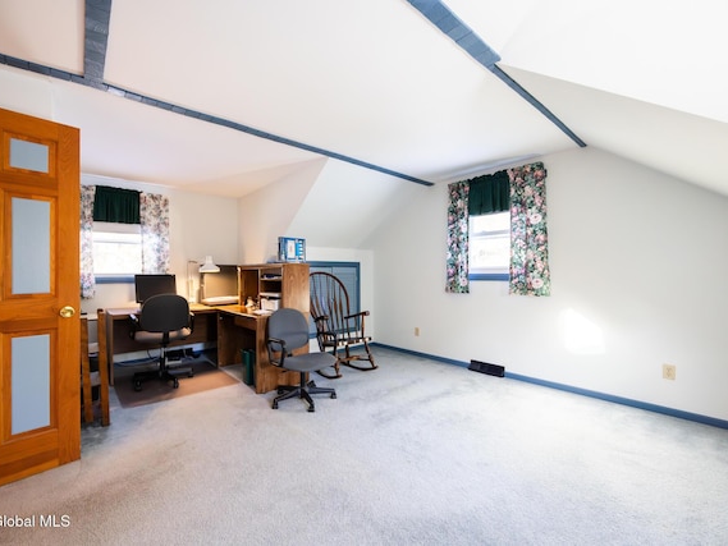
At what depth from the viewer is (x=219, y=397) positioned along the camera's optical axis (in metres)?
3.06

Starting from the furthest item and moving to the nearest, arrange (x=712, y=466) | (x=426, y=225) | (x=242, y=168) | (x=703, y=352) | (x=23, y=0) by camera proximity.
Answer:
(x=426, y=225), (x=242, y=168), (x=703, y=352), (x=712, y=466), (x=23, y=0)

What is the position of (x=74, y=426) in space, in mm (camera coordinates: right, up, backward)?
(-1802, -954, -1959)

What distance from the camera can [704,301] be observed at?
8.86 feet

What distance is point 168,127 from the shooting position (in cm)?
259

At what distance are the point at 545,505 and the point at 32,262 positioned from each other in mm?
3111

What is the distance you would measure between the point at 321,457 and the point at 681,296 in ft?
10.1

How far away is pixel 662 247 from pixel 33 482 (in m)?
4.68

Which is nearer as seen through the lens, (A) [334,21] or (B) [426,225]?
(A) [334,21]

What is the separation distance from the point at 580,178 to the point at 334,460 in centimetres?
332

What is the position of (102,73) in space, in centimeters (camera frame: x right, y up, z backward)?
(-156, 119, -189)

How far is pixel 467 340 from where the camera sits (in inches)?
162

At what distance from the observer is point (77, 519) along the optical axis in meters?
1.50

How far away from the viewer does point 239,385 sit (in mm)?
3383

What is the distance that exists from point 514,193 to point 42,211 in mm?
3952

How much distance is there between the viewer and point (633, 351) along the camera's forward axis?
2.99 meters

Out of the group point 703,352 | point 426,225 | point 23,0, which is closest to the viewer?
point 23,0

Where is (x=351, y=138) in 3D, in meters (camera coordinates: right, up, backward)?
(-0.12, 1.22, -2.97)

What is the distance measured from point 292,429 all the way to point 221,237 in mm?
3328

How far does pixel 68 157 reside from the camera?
1.93 metres

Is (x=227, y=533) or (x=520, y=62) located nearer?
(x=227, y=533)

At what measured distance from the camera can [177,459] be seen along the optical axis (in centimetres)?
203

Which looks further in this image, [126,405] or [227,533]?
[126,405]
